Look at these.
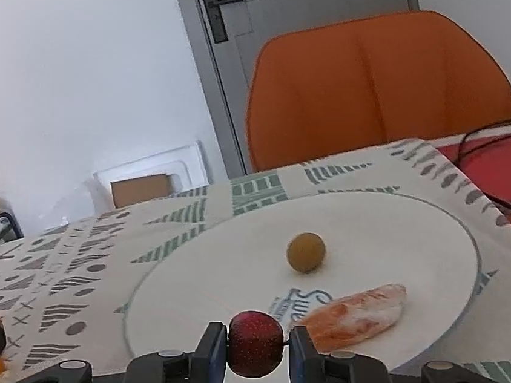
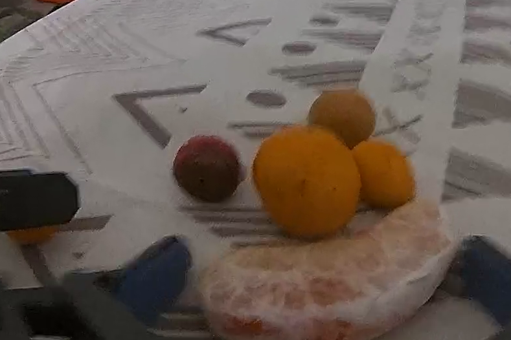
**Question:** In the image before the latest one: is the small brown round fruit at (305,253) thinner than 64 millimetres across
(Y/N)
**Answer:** Y

